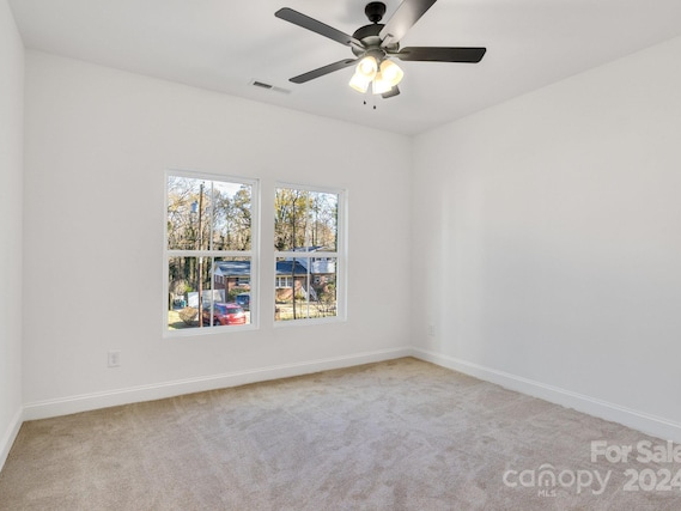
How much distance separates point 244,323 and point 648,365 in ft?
11.0

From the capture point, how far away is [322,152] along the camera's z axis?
14.2ft

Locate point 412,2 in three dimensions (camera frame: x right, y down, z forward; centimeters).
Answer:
(34, -119, 184)

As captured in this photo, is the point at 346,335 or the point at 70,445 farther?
the point at 346,335

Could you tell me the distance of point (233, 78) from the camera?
3385 millimetres

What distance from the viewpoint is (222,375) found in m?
3.66

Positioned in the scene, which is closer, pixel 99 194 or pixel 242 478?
pixel 242 478

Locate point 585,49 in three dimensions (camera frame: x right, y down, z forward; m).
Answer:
(1.81, -1.52, 2.92)

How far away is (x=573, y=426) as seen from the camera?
2945 mm

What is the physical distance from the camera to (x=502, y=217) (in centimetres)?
393

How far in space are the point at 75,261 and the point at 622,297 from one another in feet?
14.0

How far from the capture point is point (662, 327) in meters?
2.84

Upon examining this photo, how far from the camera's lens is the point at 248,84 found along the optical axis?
350cm

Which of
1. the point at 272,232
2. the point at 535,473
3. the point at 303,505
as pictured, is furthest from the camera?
the point at 272,232

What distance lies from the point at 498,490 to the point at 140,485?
194 centimetres

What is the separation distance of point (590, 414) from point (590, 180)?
1.90m

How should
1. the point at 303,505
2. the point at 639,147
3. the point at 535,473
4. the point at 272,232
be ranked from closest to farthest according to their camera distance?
the point at 303,505
the point at 535,473
the point at 639,147
the point at 272,232

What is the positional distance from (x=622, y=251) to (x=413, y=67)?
2.18m

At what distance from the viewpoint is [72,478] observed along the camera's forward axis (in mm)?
2150

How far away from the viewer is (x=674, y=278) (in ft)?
9.15

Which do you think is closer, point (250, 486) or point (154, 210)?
point (250, 486)

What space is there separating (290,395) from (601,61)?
3.75 m

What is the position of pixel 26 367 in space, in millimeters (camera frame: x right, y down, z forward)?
(-2345, 840, 2857)
